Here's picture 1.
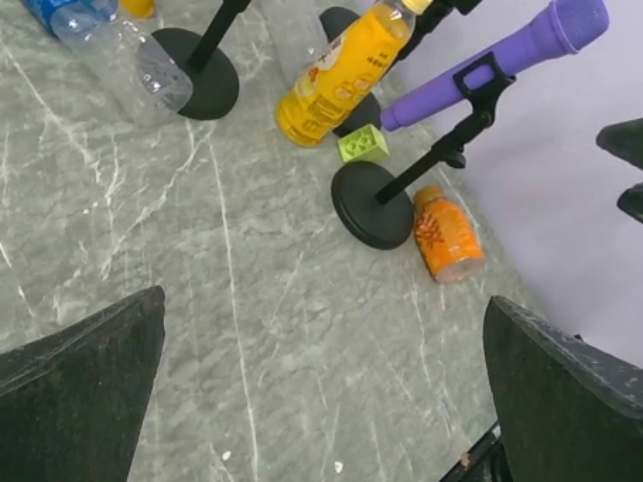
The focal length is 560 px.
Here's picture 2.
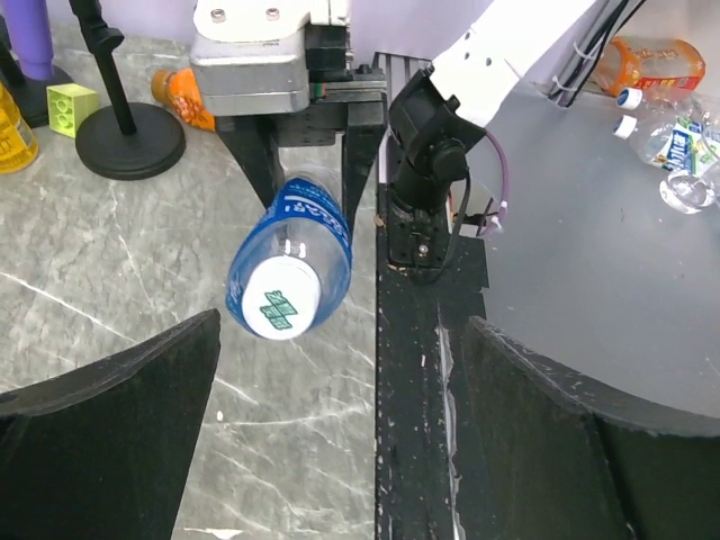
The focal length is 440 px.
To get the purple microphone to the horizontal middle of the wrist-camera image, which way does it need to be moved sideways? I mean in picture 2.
right

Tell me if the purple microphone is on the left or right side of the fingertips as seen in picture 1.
right

